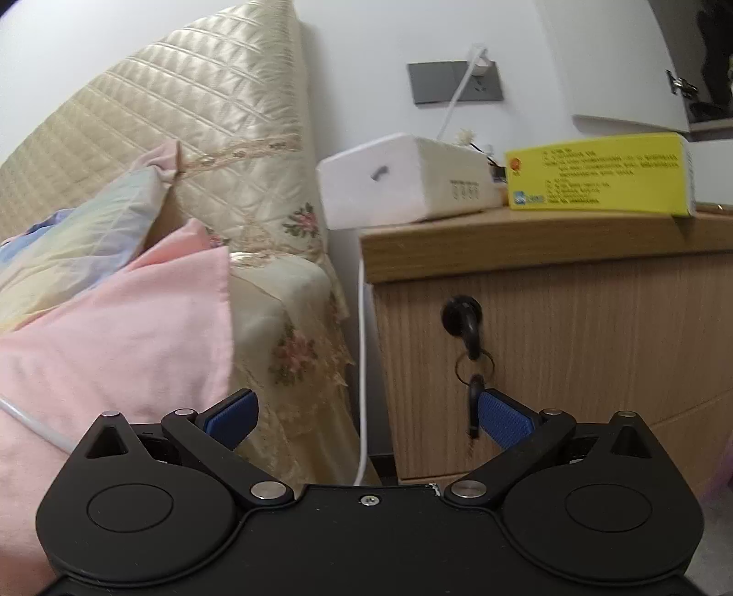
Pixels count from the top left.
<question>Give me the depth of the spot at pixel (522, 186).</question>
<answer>Approximately 25 cm.</answer>
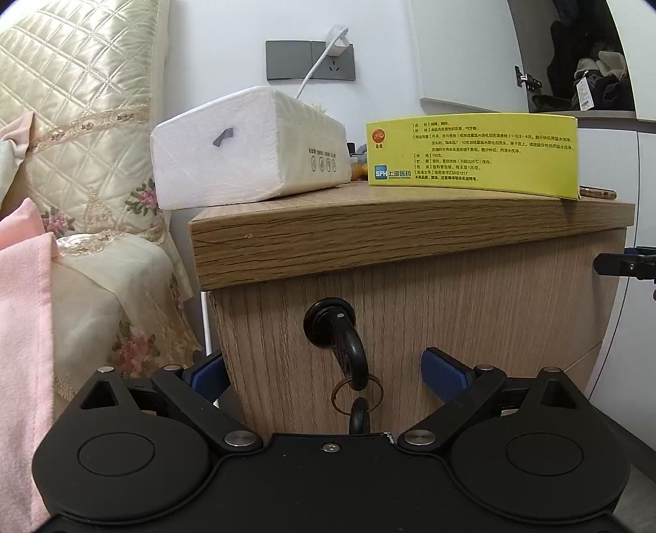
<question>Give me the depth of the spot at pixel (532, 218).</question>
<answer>Approximately 14 cm.</answer>
